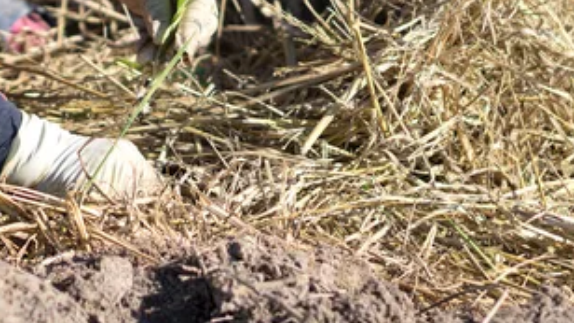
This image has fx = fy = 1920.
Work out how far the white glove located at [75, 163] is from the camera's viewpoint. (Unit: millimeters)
The white glove located at [75, 163] sits about 1750 millimeters away.
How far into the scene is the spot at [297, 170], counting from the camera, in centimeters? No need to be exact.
Roughly 180 centimeters.
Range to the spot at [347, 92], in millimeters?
Close to 1870 millimeters.
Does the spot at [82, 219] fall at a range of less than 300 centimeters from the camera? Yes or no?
Yes.
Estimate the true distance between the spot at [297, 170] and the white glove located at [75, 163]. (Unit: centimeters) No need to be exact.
Around 21 centimeters, point to point.
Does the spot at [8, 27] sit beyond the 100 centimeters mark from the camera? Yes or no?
Yes.
